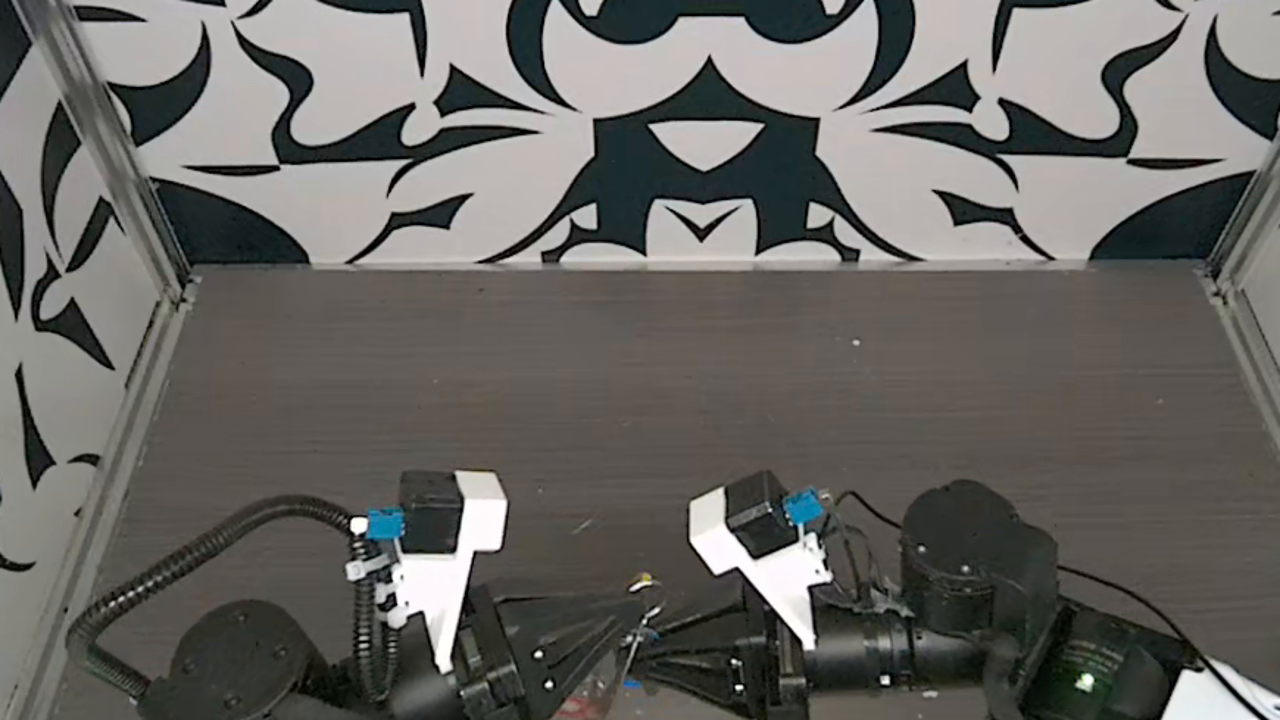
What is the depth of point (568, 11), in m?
1.04
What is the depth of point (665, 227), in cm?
123.2
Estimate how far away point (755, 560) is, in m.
0.55
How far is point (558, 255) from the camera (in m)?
1.26
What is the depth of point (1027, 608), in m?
0.51
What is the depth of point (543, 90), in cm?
111.2
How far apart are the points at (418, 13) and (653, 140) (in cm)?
26.2
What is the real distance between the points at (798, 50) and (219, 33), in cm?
54.5
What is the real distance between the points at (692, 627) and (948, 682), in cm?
13.5
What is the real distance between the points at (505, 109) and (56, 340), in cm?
48.6
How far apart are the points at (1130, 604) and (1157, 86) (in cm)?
71.1
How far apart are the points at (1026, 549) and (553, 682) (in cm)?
24.0
